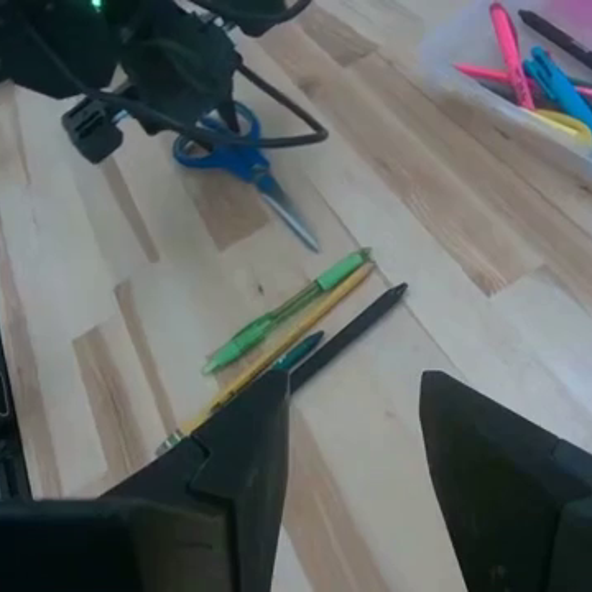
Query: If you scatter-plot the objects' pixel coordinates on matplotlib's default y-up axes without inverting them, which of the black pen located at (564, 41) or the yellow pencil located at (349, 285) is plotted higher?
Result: the yellow pencil
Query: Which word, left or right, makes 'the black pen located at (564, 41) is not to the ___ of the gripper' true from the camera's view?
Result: left
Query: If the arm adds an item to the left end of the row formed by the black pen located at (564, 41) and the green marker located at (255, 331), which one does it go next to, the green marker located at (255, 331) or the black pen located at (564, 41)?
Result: the green marker
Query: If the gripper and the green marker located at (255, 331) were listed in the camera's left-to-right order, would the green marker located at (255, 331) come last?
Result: no
